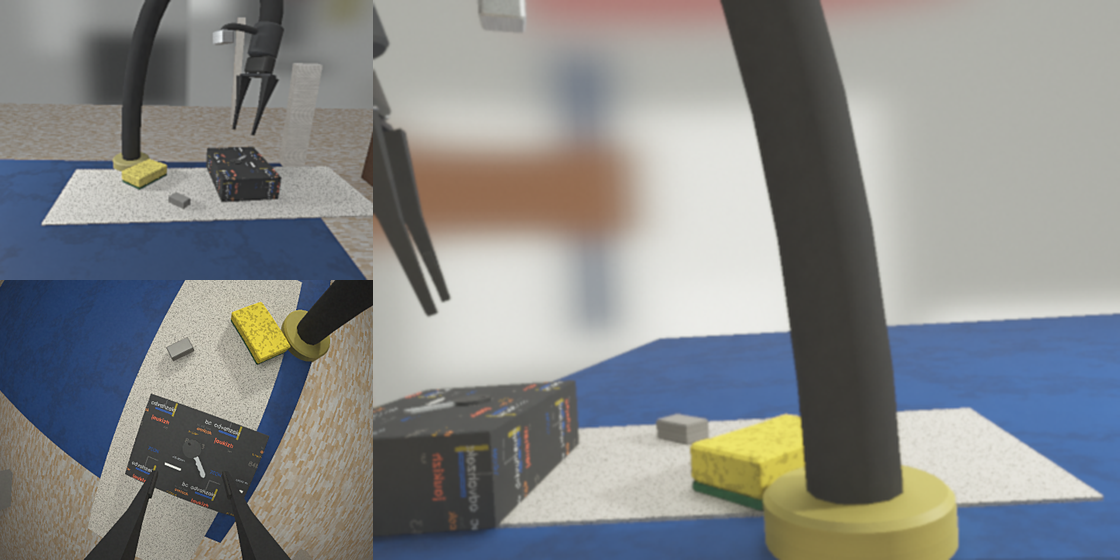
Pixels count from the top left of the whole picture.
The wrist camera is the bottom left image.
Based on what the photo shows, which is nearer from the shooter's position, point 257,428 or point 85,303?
point 257,428

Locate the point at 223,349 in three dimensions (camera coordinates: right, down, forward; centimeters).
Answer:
(5.8, -11.3, 29.0)

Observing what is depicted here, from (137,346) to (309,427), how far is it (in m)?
1.198

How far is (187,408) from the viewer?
245mm

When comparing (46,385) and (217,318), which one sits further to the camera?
(46,385)

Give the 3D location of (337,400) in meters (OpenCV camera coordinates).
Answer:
(1.053, -0.133, 1.058)

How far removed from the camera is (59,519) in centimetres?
136.9

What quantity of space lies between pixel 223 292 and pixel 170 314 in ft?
0.338

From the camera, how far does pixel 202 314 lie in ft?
0.966

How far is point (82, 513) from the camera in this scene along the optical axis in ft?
4.344

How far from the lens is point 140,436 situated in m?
0.253

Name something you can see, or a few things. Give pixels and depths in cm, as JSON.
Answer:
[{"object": "box", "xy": [213, 457], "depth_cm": 23.9}, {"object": "block", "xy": [180, 349], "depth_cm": 28.3}, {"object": "key", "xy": [194, 454], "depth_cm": 24.0}, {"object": "sponge", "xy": [259, 332], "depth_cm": 25.4}]

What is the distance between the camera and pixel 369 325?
0.990 m

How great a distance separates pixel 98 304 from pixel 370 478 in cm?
191.8

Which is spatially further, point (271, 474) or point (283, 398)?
point (271, 474)

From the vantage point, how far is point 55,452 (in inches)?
53.62

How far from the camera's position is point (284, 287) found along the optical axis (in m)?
0.273

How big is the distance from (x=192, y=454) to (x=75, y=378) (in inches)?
10.80
